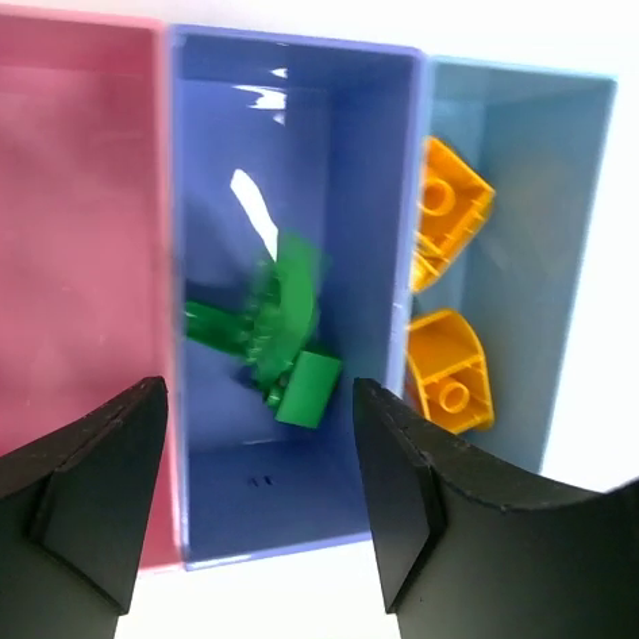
What side-to-side motion aligns the claw with the pink bin at (18,258)? Answer: Maybe 93 mm to the left.
What forward distance along the tool axis separates the fingertips from the light blue bin at (543,203)? Answer: Around 87 mm to go.
Is the light blue bin at (543,203) within 50 mm of the gripper's line of approach? Write 1 for yes and 0 for no. Answer: 0
